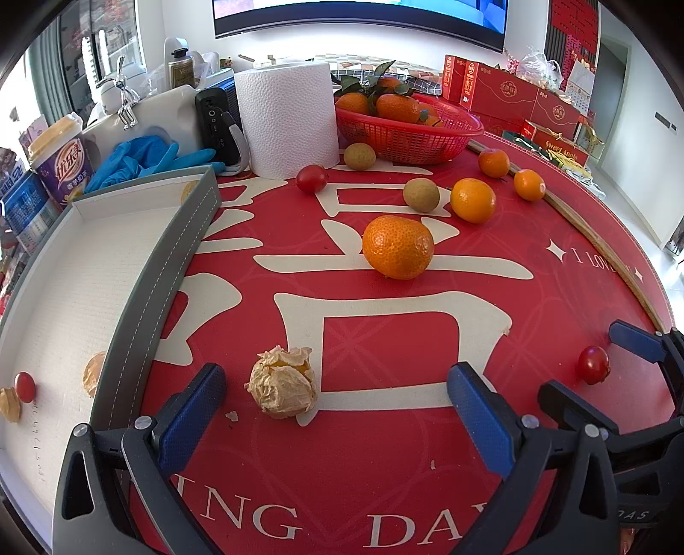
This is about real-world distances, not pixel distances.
Input: Distance from pixel 449,300 to pixel 424,141? Answer in a sentence.
Output: I'd say 14.5 cm.
Input: How far away from the viewer does pixel 177,222 sit? Tell me briefly.
Output: Roughly 13.1 cm.
Input: Under 8 cm from the camera, pixel 393,92? (yes/no)
Output: no
Input: Camera-to-pixel 343,461 range? Tell me briefly.
Output: Estimated at 9.2 cm.
Input: Check which of pixel 424,141 and pixel 205,381 is farther from the camera. Tell me briefly.
Output: Pixel 424,141.
Input: Find the distance between pixel 449,300 and the camera. Tell me briefly.
Output: About 13.7 cm.
